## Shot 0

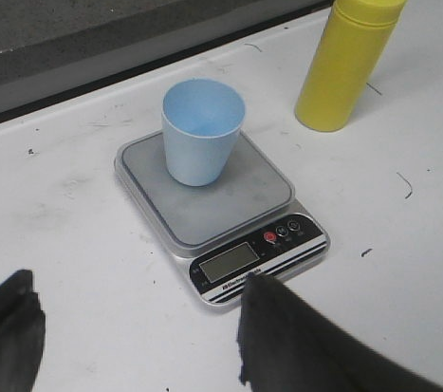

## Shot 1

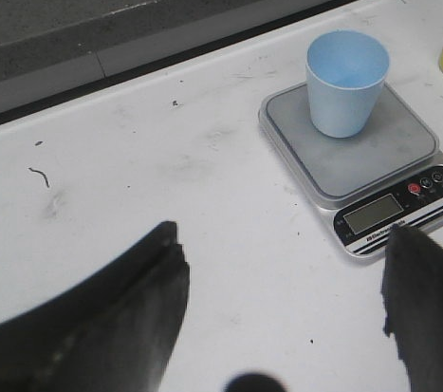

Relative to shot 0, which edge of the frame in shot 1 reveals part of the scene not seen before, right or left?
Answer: Left
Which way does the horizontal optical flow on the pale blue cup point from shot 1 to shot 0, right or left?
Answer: Left
